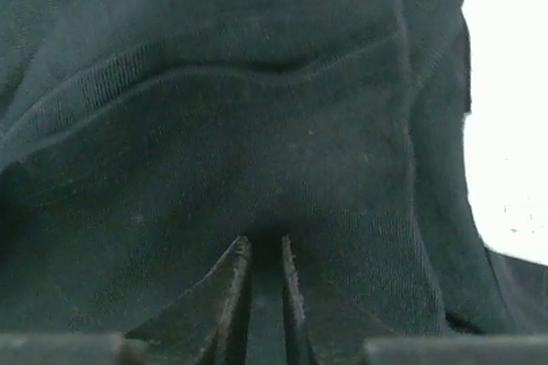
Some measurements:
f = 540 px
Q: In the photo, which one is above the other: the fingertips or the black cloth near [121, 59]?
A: The black cloth near [121, 59] appears above the fingertips in the photo.
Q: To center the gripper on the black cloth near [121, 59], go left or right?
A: Should be left.
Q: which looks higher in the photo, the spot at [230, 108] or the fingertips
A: In the photo, the spot at [230, 108] appears higher than the fingertips.
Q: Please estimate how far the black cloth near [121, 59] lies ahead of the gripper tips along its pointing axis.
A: Looks like 2.3 cm.
